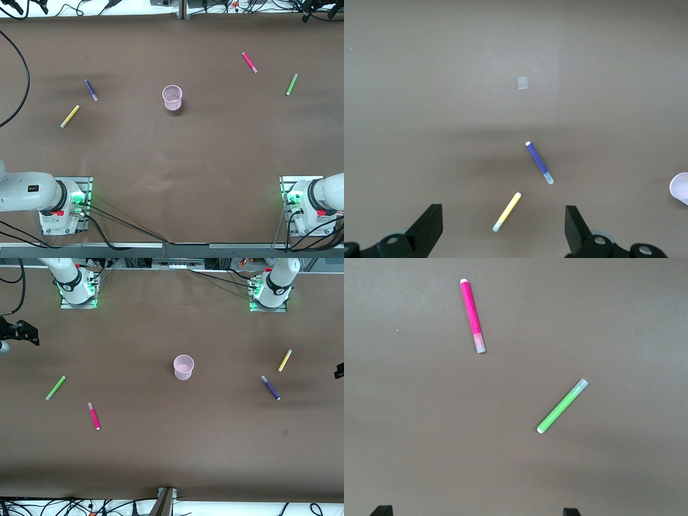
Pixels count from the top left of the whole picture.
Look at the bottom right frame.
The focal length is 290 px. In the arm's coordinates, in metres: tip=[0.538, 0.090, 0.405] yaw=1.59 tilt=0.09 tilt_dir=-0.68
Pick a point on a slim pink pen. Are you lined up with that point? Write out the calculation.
Slim pink pen: pixel (471, 315)
Spot straight below the gripper: (504, 401)
Error right in the image ≈ -0.058 m
Error up in the image ≈ 0.161 m
Image right, in the arm's axes = (cos(yaw), sin(yaw)) = (cos(1.59), sin(1.59)) = (-0.019, 1.000)
Image up, in the arm's axes = (-sin(yaw), cos(yaw)) = (-1.000, -0.019)
Move = error right · image right + error up · image up = -0.058 · (-0.019, 1.000) + 0.161 · (-1.000, -0.019) = (-0.160, -0.061) m
Goal = tip + move = (0.538, 0.090) + (-0.160, -0.061) = (0.378, 0.029) m
Length of the move = √((-0.160)² + (-0.061)²) = 0.171 m
Lined up (within 0.02 m)? 0.171 ≥ 0.02, so no
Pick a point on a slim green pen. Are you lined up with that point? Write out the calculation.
Slim green pen: pixel (562, 405)
Spot straight below the gripper: (504, 401)
Error right in the image ≈ 0.111 m
Error up in the image ≈ -0.007 m
Image right, in the arm's axes = (cos(yaw), sin(yaw)) = (cos(1.59), sin(1.59)) = (-0.019, 1.000)
Image up, in the arm's axes = (-sin(yaw), cos(yaw)) = (-1.000, -0.019)
Move = error right · image right + error up · image up = 0.111 · (-0.019, 1.000) + (-0.007) · (-1.000, -0.019) = (0.005, 0.111) m
Goal = tip + move = (0.538, 0.090) + (0.005, 0.111) = (0.543, 0.201) m
Length of the move = √(0.005² + 0.111²) = 0.111 m
Lined up (within 0.02 m)? 0.111 ≥ 0.02, so no
